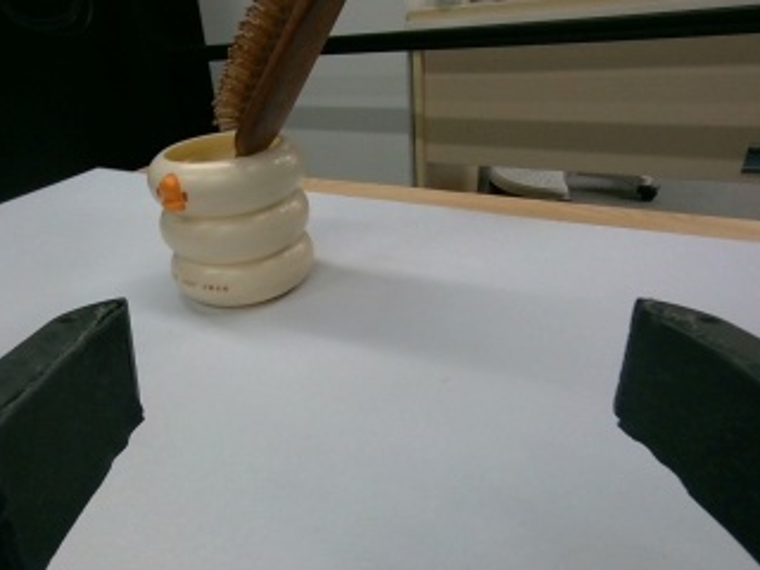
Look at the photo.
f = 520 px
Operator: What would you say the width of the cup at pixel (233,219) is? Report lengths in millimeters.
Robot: 97 millimeters
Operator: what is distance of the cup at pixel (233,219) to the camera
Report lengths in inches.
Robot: 13 inches
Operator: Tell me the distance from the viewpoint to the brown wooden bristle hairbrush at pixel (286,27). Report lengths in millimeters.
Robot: 267 millimeters
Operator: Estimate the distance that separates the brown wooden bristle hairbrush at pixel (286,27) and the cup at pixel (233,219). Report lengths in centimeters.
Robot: 11 centimeters
